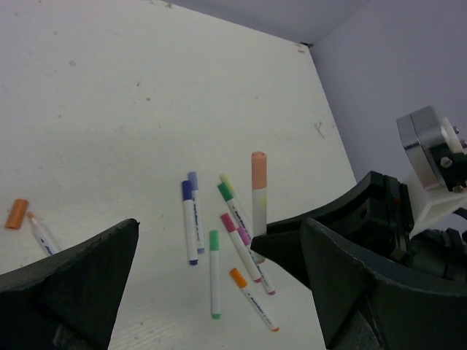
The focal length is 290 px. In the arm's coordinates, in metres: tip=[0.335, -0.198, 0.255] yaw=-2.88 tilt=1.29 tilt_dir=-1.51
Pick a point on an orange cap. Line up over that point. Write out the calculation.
Orange cap: pixel (20, 205)
Spot straight below the gripper: (107, 262)
Offset right in the picture ≈ -0.096 m
Offset up in the picture ≈ 0.050 m
Picture right, in the arm's axes = (cos(yaw), sin(yaw)) = (cos(-2.88), sin(-2.88)) = (-0.966, -0.259)
Picture up, in the arm's axes = (-sin(yaw), cos(yaw)) = (0.259, -0.966)
Move = offset right × picture right + offset up × picture up = -0.096 × (-0.966, -0.259) + 0.050 × (0.259, -0.966) = (0.106, -0.023) m
New position = tip + move = (0.335, -0.198) + (0.106, -0.023) = (0.441, -0.221) m
Distance to move = √(0.106² + (-0.023)²) = 0.108 m
Already lined up (within 0.02 m)? 0.108 ≥ 0.02, so no
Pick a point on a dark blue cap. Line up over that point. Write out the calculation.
Dark blue cap: pixel (192, 175)
Spot straight below the gripper: (107, 262)
Offset right in the picture ≈ 0.102 m
Offset up in the picture ≈ 0.135 m
Picture right, in the arm's axes = (cos(yaw), sin(yaw)) = (cos(-2.88), sin(-2.88)) = (-0.966, -0.259)
Picture up, in the arm's axes = (-sin(yaw), cos(yaw)) = (0.259, -0.966)
Move = offset right × picture right + offset up × picture up = 0.102 × (-0.966, -0.259) + 0.135 × (0.259, -0.966) = (-0.064, -0.157) m
New position = tip + move = (0.335, -0.198) + (-0.064, -0.157) = (0.271, -0.355) m
Distance to move = √((-0.064)² + (-0.157)²) = 0.170 m
Already lined up (within 0.02 m)? 0.170 ≥ 0.02, so no
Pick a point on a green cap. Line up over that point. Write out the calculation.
Green cap: pixel (222, 187)
Spot straight below the gripper: (107, 262)
Offset right in the picture ≈ 0.160 m
Offset up in the picture ≈ 0.128 m
Picture right, in the arm's axes = (cos(yaw), sin(yaw)) = (cos(-2.88), sin(-2.88)) = (-0.966, -0.259)
Picture up, in the arm's axes = (-sin(yaw), cos(yaw)) = (0.259, -0.966)
Move = offset right × picture right + offset up × picture up = 0.160 × (-0.966, -0.259) + 0.128 × (0.259, -0.966) = (-0.121, -0.165) m
New position = tip + move = (0.335, -0.198) + (-0.121, -0.165) = (0.214, -0.363) m
Distance to move = √((-0.121)² + (-0.165)²) = 0.205 m
Already lined up (within 0.02 m)? 0.205 ≥ 0.02, so no
